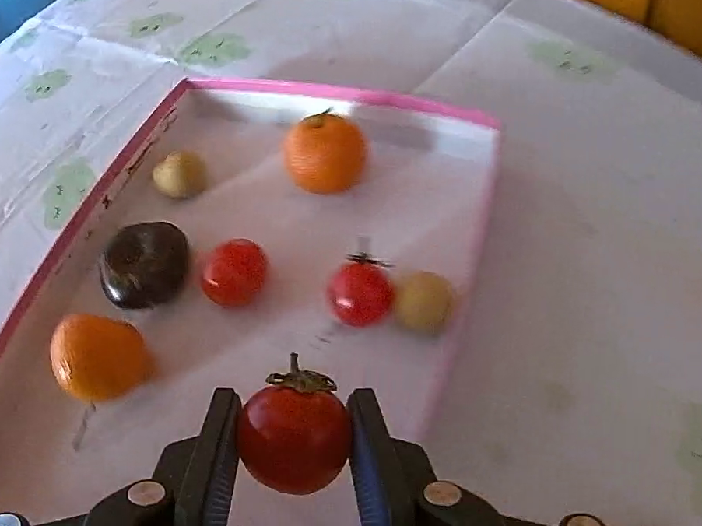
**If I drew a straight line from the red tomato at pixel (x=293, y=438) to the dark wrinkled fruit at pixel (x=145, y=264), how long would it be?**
0.127 meters

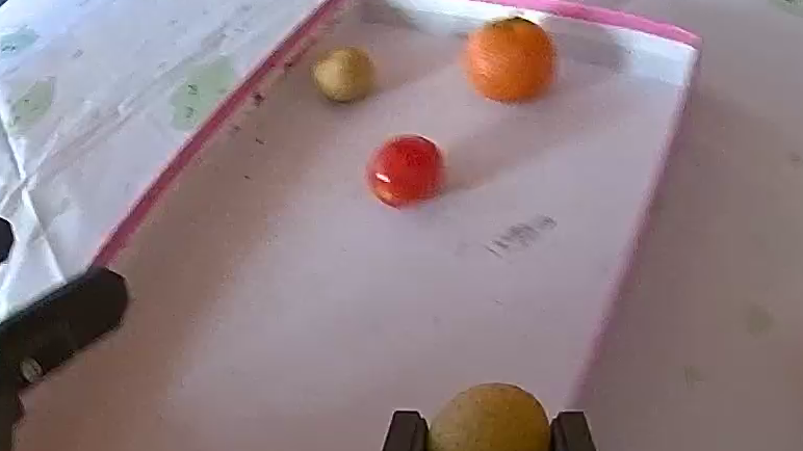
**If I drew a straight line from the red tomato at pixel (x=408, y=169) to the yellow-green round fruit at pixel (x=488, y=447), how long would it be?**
0.147 meters

